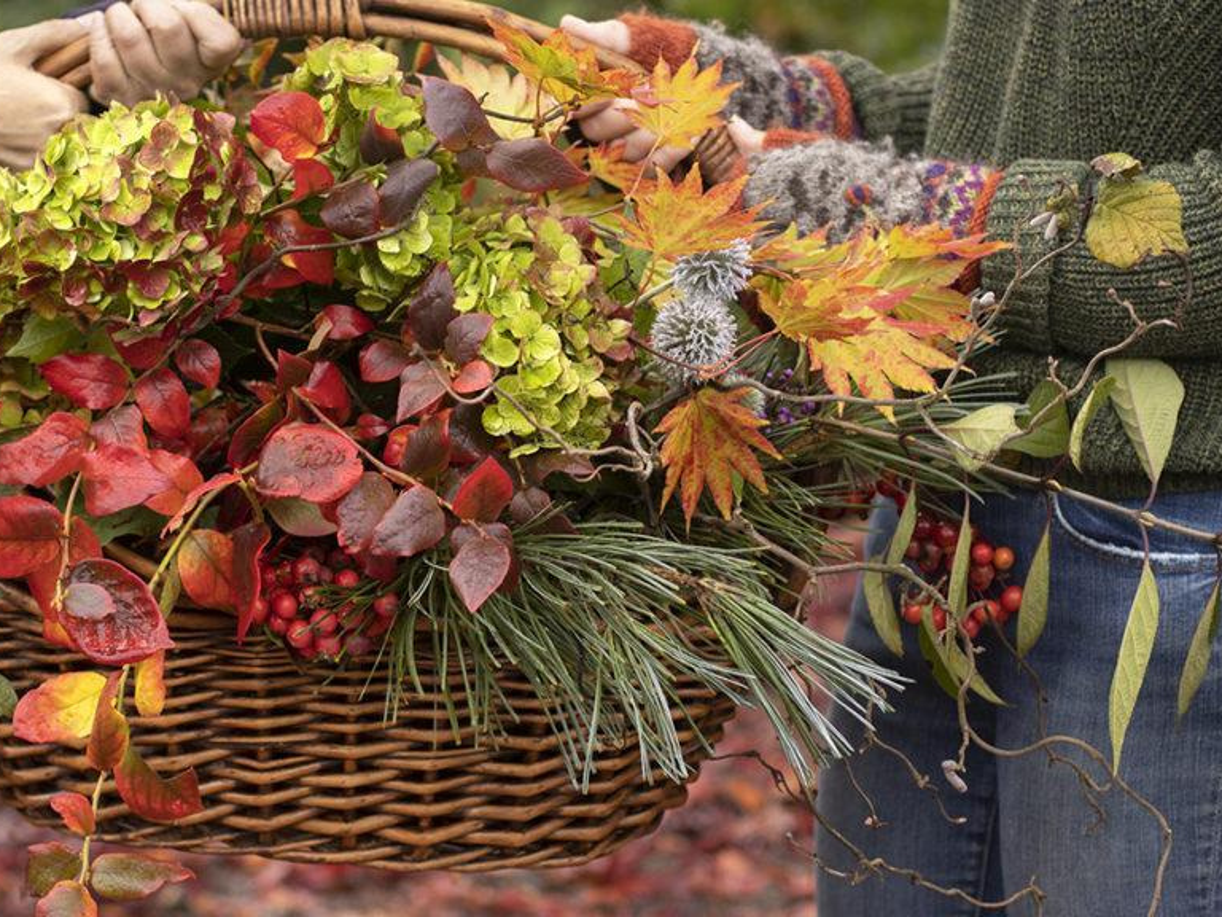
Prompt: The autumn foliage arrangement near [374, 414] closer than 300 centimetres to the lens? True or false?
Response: true

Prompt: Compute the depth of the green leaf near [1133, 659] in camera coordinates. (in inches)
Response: 46.2

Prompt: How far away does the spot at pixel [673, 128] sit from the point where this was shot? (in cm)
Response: 119.0

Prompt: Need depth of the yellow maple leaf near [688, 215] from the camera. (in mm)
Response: 1125

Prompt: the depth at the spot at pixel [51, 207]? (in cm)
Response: 111.1

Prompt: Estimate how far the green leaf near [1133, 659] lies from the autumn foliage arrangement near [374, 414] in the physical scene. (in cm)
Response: 40.1

